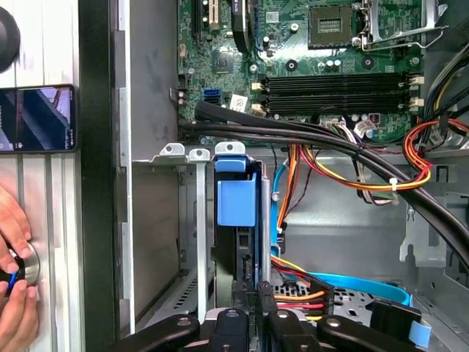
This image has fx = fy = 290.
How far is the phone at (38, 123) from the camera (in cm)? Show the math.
True size ≈ 7.8 cm
Endpoints: (38, 86), (38, 152)
Size in pixels = 152 − 86 = 66 px
Depth = focal length × true size / size in pixels = 290 × 7.8 / 66 = 34.3 cm
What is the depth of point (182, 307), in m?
0.22
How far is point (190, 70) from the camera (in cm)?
31.0
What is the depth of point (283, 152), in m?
0.31
